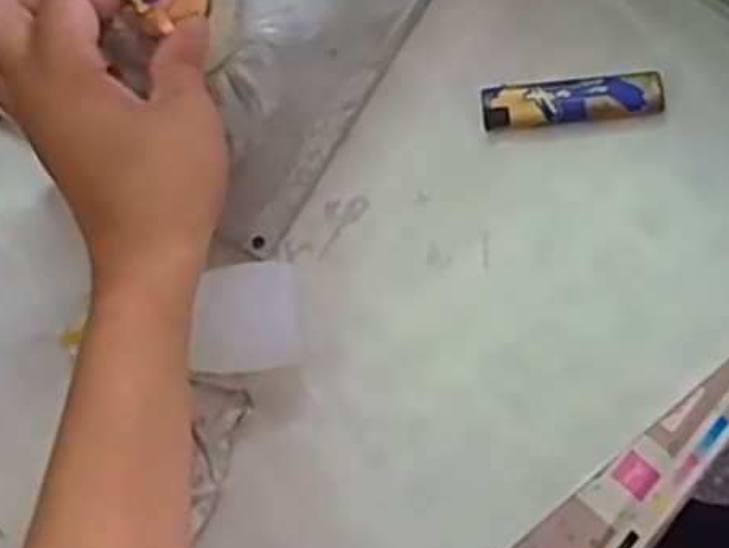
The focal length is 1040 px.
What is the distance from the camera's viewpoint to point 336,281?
459mm

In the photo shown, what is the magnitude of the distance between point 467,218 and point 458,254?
0.02 metres

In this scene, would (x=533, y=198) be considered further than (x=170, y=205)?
Yes

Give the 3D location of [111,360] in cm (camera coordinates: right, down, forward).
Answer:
(-8.6, 2.9, 36.5)

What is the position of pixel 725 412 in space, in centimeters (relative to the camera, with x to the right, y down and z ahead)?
(15.0, 5.8, 42.9)

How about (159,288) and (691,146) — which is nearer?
(159,288)

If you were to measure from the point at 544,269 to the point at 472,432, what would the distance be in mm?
76

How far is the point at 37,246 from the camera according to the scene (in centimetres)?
48.2

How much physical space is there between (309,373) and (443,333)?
0.06 metres

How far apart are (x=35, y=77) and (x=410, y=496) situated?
0.22 m

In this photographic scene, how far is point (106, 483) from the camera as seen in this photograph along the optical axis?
0.35m

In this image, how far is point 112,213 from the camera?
15.08 inches

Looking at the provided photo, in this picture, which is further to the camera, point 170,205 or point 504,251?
point 504,251

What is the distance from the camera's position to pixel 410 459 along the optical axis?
0.44 meters

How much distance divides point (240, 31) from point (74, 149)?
100 millimetres

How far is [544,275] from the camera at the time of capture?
1.466 feet

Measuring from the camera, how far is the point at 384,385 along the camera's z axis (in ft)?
1.46

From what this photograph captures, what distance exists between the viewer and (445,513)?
1.410ft

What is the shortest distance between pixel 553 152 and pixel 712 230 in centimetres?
7.7

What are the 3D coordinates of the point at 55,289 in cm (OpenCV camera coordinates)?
(-13.8, 0.6, 47.8)

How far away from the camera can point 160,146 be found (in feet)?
1.29
